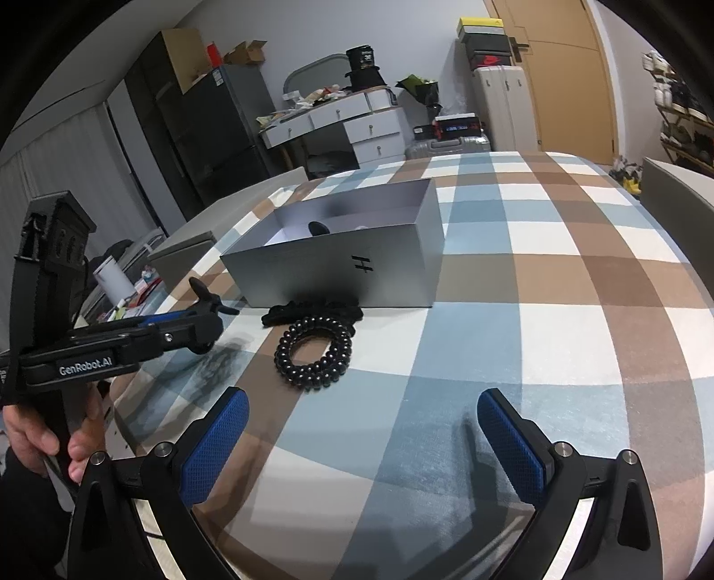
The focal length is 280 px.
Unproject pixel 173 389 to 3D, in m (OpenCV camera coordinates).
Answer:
(-0.180, 0.075, 0.206)

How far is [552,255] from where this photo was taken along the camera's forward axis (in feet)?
0.62

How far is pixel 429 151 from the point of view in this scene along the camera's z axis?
49.40 inches

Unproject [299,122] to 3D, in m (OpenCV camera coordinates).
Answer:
(-0.433, -1.247, 1.490)

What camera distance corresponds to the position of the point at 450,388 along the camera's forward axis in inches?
5.46

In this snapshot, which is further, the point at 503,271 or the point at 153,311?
the point at 153,311

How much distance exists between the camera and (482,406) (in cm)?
10.3

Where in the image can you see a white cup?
(112, 281)

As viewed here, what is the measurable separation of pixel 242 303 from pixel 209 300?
0.11 metres

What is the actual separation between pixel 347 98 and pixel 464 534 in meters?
1.86

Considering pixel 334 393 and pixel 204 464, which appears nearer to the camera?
pixel 204 464

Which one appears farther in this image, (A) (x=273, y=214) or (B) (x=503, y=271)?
(A) (x=273, y=214)

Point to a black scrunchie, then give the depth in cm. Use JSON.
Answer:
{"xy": [313, 310], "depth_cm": 20.9}

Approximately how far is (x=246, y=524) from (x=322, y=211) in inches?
10.84

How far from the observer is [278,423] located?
0.15m

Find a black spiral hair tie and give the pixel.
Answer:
(315, 353)

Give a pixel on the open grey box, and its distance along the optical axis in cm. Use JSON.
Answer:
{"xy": [339, 272], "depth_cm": 19.4}

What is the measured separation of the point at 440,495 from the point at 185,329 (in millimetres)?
163

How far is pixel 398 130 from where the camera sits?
141.8 centimetres

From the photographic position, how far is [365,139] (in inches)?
59.25

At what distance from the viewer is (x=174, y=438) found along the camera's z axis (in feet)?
0.53
